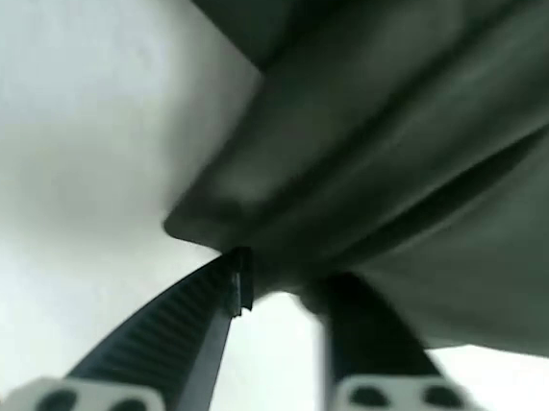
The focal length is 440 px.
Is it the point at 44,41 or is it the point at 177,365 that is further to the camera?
the point at 44,41

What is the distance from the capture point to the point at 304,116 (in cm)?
11.2

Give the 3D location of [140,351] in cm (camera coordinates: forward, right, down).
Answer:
(8.9, -2.7, 3.0)

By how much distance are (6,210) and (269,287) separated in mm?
90

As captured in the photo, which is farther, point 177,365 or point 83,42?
point 83,42

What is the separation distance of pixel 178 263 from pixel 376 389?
0.299ft

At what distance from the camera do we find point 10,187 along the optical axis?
136mm

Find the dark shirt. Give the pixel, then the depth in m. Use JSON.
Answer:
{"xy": [391, 161], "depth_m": 0.115}

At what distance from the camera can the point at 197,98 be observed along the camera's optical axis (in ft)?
0.391

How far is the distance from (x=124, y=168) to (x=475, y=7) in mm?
102

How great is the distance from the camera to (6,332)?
175mm

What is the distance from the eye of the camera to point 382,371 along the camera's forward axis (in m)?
0.085

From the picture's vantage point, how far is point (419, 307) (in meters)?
0.149

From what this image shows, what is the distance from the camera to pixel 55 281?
0.521 feet

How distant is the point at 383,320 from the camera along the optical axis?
0.337 ft

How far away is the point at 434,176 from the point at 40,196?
0.390 ft

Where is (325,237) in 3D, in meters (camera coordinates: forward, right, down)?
(0.129, 0.015, 0.009)

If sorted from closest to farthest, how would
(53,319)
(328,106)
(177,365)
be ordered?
(177,365) < (328,106) < (53,319)
